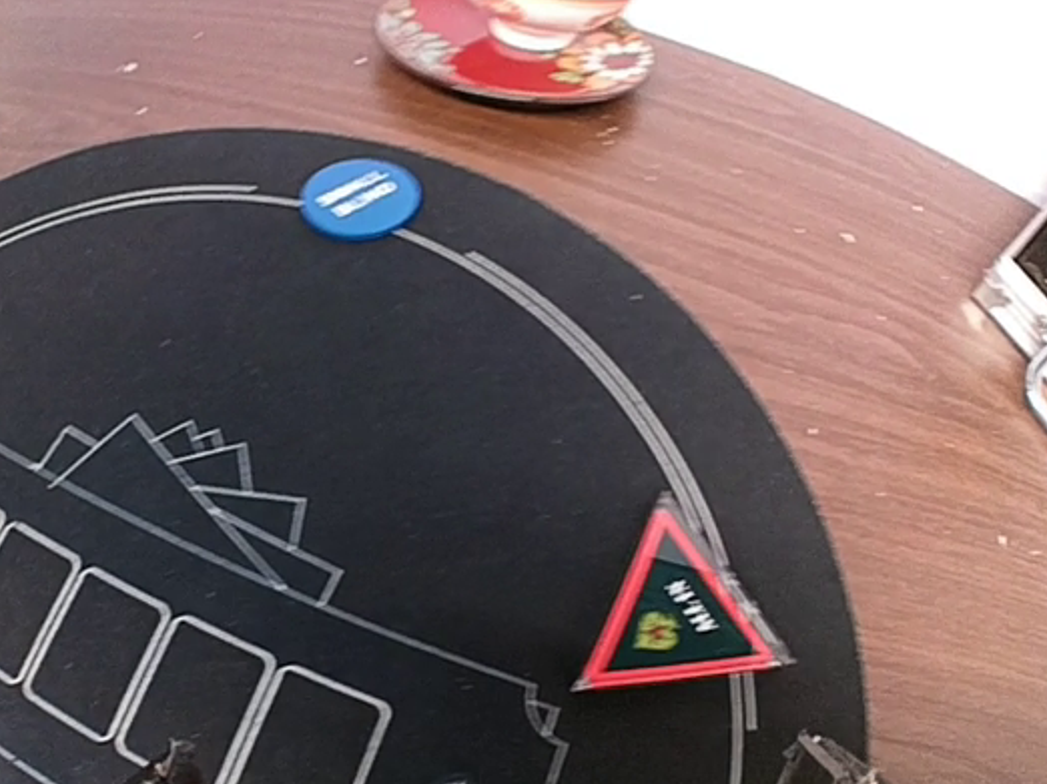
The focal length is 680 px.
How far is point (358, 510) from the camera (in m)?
0.207
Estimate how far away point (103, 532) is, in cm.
19.0
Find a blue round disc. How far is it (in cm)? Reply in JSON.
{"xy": [356, 201], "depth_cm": 26.8}
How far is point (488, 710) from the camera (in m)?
0.182
